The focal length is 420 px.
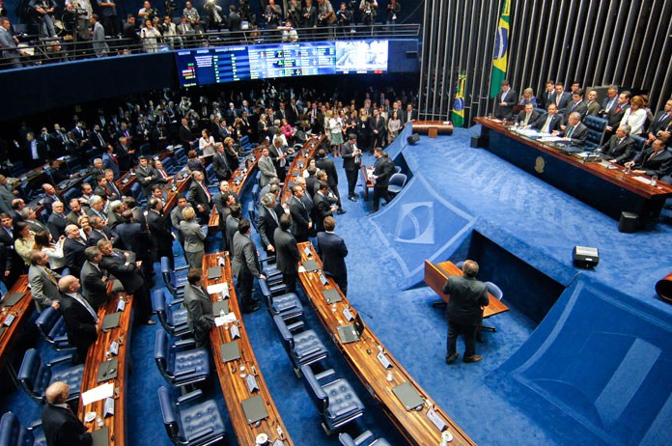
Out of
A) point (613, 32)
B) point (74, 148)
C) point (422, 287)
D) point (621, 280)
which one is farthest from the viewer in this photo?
point (74, 148)

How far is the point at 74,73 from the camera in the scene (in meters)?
10.4

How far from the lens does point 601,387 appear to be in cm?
505

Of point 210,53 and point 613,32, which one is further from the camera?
point 210,53

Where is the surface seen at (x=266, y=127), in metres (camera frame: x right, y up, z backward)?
(-2.48, 3.37, -14.76)

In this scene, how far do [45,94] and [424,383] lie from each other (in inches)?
414

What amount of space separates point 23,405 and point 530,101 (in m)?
11.1

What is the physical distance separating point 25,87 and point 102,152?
3577 millimetres

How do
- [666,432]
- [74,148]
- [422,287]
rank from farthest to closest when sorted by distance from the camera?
[74,148] > [422,287] > [666,432]

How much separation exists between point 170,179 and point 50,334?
560 centimetres

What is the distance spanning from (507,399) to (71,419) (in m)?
4.79

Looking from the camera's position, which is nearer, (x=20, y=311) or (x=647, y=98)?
(x=20, y=311)

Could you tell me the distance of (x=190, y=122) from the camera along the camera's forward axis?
14287 millimetres

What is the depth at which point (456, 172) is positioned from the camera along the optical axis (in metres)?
9.84

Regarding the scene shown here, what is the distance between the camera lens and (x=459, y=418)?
17.2 feet

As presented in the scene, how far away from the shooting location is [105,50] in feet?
37.6

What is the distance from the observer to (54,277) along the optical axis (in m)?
6.32

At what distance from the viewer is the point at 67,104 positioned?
10.4 meters

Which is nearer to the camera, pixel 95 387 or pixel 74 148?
pixel 95 387

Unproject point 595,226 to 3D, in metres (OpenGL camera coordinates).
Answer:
(4.13, -0.05, -6.88)

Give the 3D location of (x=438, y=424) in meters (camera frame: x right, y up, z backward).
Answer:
(0.99, -1.95, -4.23)

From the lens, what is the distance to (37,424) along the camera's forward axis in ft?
14.9

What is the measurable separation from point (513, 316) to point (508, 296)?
0.36 meters
